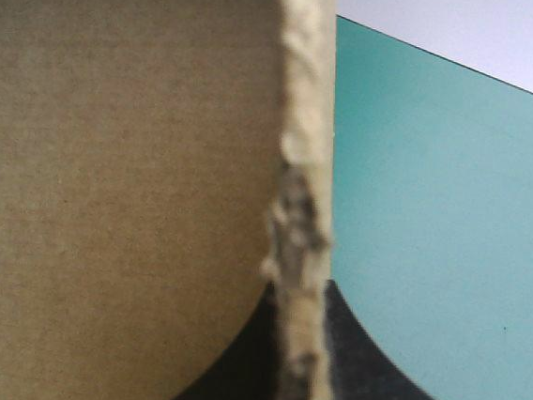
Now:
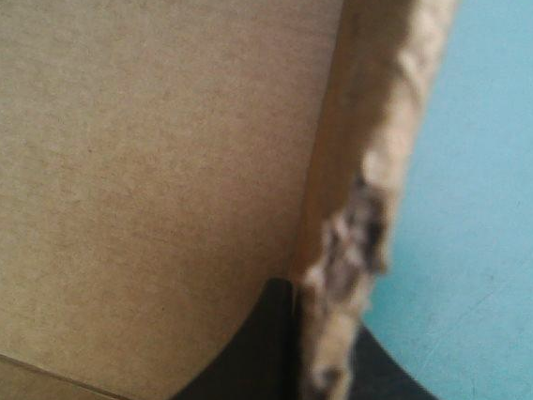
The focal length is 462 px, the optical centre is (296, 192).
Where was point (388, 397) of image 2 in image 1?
on the gripper
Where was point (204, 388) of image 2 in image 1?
on the gripper
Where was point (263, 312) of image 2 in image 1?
on the gripper
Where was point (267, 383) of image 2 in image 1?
on the gripper
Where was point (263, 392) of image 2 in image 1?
on the gripper
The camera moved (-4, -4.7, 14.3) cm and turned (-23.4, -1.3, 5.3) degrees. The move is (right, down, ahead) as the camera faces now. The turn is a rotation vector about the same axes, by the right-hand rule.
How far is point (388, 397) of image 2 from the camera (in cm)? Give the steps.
Match in image 1: it moves with the camera, so can't triangulate
Depth ≈ 7.1 cm
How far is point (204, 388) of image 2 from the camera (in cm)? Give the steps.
Match in image 1: it moves with the camera, so can't triangulate
Depth ≈ 7.2 cm
